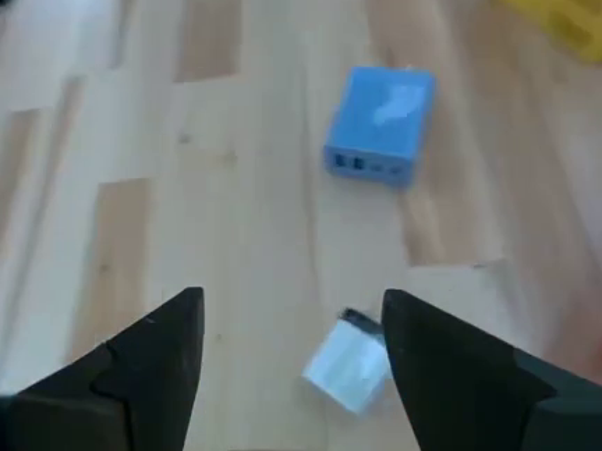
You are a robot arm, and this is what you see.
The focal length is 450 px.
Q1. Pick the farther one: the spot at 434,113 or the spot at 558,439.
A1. the spot at 434,113

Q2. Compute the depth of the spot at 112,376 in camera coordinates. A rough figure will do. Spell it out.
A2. sixty-one millimetres

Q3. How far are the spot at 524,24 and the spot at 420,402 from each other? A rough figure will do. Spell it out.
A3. two hundred sixty-nine millimetres

